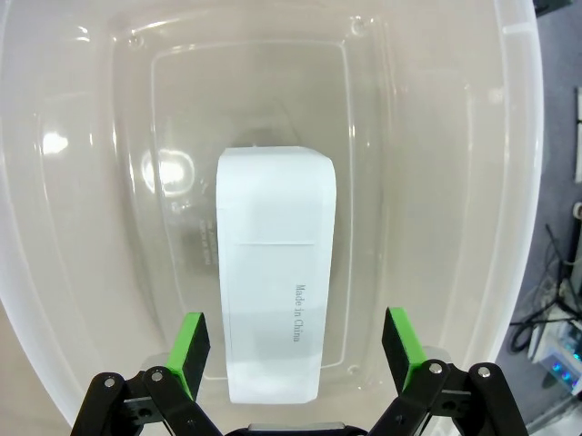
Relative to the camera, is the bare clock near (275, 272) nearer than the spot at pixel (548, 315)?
Yes.
